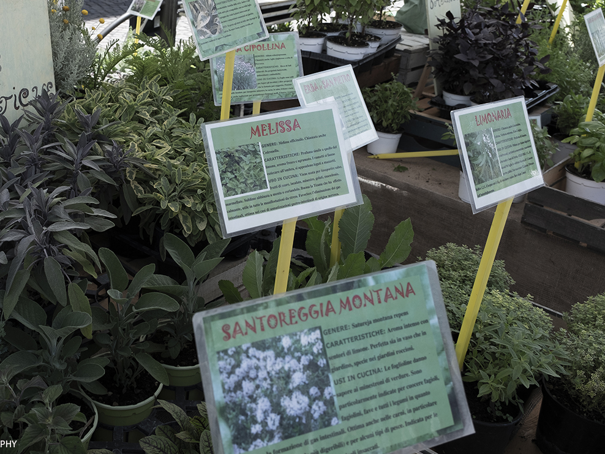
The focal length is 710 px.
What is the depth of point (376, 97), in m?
1.941
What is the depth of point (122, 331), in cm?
112.0
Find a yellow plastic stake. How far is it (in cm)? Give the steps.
Location: (482, 279)
Edge pixels: (460, 369), (507, 200)
Apparent span = √((507 − 460)² + (369 − 200)²) = 175 px
Physical span ≈ 26.4 cm
Distance from the camera = focal length × physical span / apparent span = 710 × 26.4 / 175 = 107.1 cm
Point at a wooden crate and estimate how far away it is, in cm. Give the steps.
Location: (411, 56)
Edge pixels: (408, 84), (414, 34)
Apparent span = √((414 − 408)² + (84 − 34)²) = 50 px
Physical span ≈ 16.3 cm
Distance from the camera = focal length × physical span / apparent span = 710 × 16.3 / 50 = 231.5 cm
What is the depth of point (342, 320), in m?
0.735
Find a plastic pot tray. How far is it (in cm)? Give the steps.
Location: (354, 63)
Edge pixels: (301, 56), (395, 49)
Apparent span = √((395 − 301)² + (56 − 49)²) = 94 px
Physical span ≈ 27.3 cm
Distance from the camera = focal length × physical span / apparent span = 710 × 27.3 / 94 = 206.2 cm
